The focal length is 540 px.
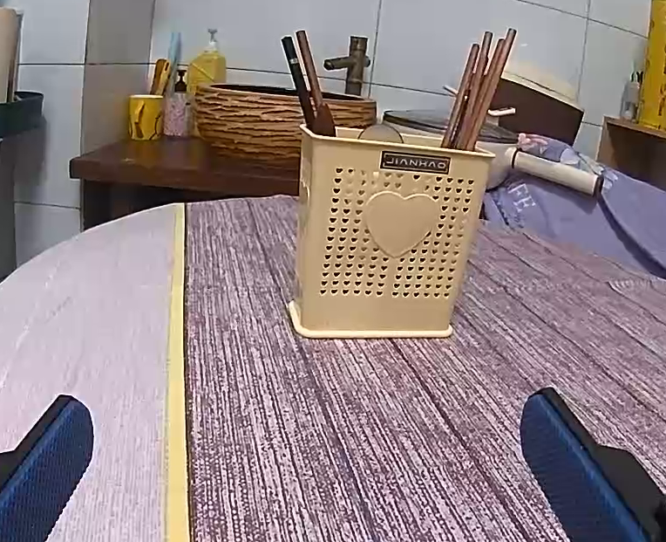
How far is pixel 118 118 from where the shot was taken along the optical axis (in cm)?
113.3

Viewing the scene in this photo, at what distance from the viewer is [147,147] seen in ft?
3.558

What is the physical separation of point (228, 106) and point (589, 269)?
68.1cm

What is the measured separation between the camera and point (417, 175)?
377mm

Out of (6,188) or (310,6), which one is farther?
(310,6)

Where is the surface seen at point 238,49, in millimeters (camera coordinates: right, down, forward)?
(-241, -570, 1282)

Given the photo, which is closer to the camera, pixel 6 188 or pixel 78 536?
pixel 78 536

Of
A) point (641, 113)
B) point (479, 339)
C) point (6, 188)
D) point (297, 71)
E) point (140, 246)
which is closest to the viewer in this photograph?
point (297, 71)

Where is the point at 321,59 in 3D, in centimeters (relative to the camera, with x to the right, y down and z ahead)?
(-2.7, -54.0, 129.9)

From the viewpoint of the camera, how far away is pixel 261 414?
313 millimetres

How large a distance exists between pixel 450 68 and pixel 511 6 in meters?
0.252

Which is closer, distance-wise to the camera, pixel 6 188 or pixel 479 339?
pixel 479 339

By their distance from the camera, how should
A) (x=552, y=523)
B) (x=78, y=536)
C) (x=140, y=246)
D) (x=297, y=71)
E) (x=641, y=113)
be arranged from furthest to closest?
(x=641, y=113)
(x=140, y=246)
(x=297, y=71)
(x=552, y=523)
(x=78, y=536)

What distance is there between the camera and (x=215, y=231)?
59.2 centimetres

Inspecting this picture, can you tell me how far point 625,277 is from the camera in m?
0.633

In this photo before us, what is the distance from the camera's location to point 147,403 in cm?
30.3

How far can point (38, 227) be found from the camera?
102.9 cm

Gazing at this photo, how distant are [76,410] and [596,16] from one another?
5.226 ft

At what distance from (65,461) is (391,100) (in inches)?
53.31

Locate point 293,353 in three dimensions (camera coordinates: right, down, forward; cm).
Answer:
(-2.8, 6.0, 38.5)

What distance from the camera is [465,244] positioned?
40.9 cm

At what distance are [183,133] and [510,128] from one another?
0.766 meters

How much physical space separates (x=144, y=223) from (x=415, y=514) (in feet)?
1.512
